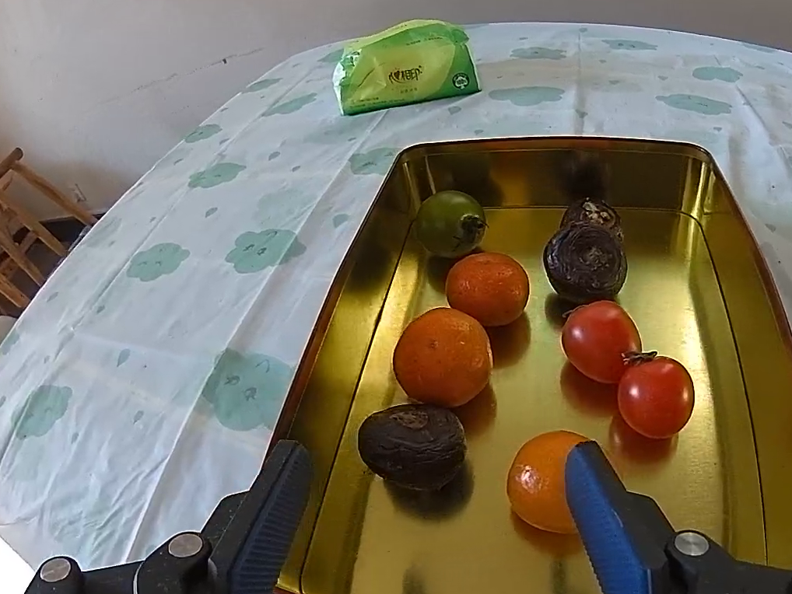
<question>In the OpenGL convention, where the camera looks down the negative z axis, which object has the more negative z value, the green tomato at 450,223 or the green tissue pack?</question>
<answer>The green tissue pack.</answer>
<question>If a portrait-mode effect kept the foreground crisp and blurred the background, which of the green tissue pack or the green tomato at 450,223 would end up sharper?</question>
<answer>The green tomato.</answer>
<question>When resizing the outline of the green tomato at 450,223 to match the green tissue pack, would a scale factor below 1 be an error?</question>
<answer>Yes.</answer>
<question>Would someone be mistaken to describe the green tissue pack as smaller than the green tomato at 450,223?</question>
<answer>Yes.</answer>
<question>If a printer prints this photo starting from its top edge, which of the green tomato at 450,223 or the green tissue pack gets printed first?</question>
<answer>The green tissue pack.</answer>
